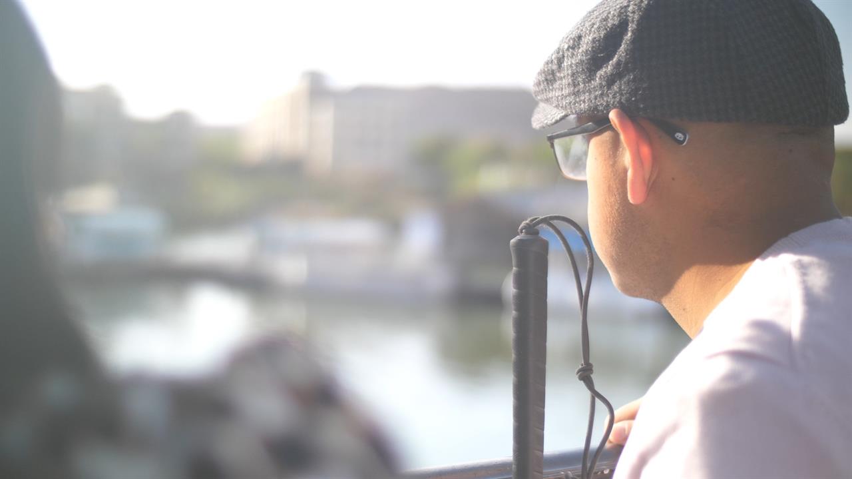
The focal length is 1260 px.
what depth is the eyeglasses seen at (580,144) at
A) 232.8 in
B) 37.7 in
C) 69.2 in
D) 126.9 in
B)
